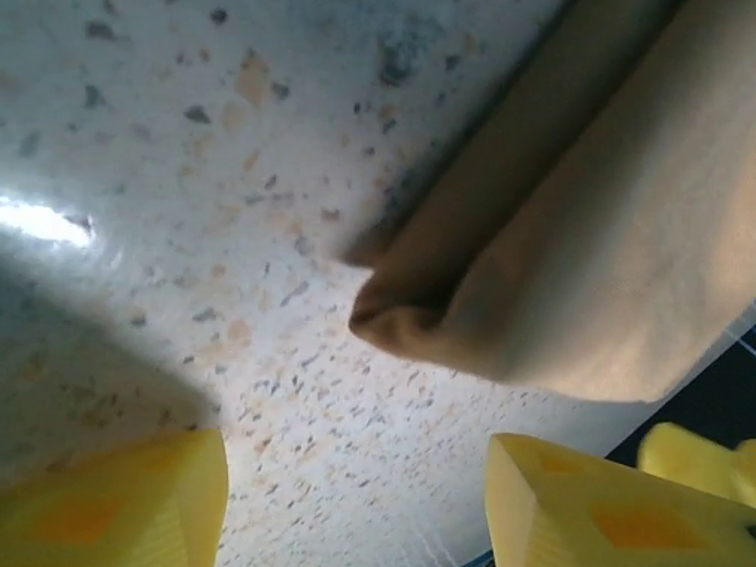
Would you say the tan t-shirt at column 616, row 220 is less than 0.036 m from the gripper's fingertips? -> no
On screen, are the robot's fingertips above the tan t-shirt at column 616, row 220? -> no
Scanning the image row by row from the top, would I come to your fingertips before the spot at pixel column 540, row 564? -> yes
